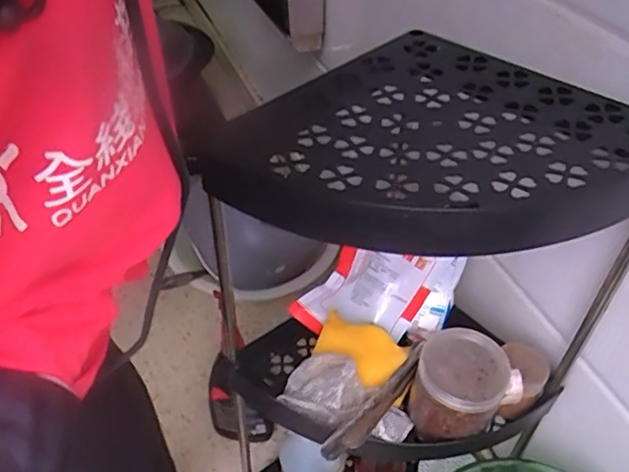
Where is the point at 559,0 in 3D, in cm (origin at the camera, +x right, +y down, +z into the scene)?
(19.6, -18.8, 46.9)

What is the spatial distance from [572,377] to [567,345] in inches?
1.28

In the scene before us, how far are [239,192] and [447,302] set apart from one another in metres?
0.335

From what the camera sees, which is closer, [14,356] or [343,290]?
[14,356]

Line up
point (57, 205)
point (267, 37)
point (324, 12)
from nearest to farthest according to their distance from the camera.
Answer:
1. point (57, 205)
2. point (324, 12)
3. point (267, 37)

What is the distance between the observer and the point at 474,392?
52.1 centimetres

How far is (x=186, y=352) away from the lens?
39.99 inches

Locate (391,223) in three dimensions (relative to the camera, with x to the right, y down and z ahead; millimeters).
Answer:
(49, -8, 371)

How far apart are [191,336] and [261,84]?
0.624m

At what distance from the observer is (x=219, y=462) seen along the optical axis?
2.850 ft

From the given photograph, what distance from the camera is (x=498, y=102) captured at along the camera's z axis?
43.5 centimetres

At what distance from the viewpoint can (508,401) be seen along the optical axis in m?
0.579

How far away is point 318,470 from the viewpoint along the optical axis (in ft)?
2.377

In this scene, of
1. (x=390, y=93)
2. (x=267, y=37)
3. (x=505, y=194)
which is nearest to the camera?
(x=505, y=194)

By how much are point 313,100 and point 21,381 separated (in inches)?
10.47

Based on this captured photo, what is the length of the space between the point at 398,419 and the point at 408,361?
5.8 cm

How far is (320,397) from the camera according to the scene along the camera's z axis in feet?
1.934

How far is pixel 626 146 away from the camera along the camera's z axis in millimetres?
388

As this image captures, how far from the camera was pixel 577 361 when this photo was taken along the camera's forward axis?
586mm

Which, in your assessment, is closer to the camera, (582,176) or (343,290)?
(582,176)

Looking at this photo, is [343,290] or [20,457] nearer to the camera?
[20,457]

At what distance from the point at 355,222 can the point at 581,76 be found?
254 millimetres

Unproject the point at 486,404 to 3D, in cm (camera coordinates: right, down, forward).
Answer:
(14.9, 14.5, 50.7)
